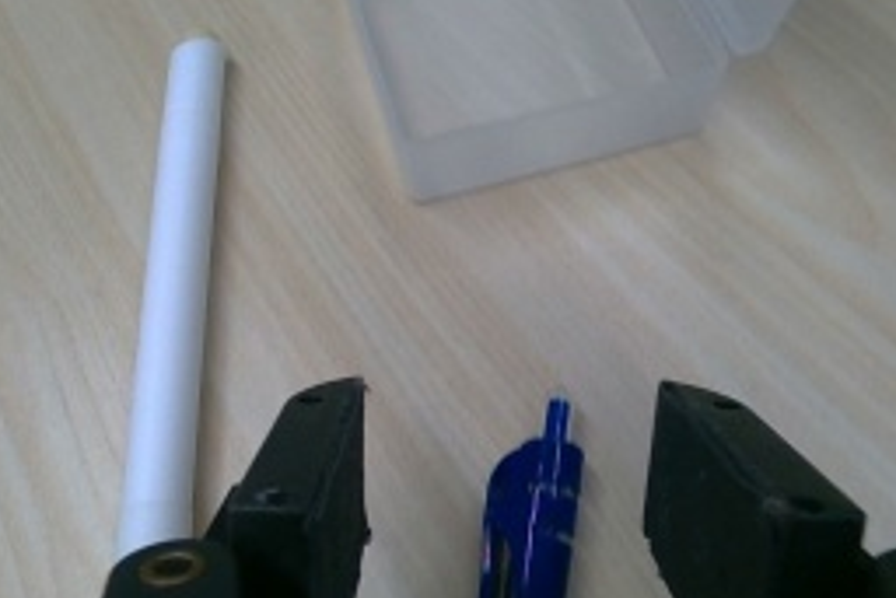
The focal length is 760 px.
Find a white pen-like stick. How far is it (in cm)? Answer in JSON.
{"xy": [180, 257], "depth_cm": 15.6}
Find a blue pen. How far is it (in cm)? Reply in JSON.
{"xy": [540, 473], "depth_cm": 13.3}
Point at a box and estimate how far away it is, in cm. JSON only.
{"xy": [551, 61], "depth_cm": 18.5}
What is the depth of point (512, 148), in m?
0.160
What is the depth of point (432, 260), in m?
0.164
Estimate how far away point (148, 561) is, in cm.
6.9
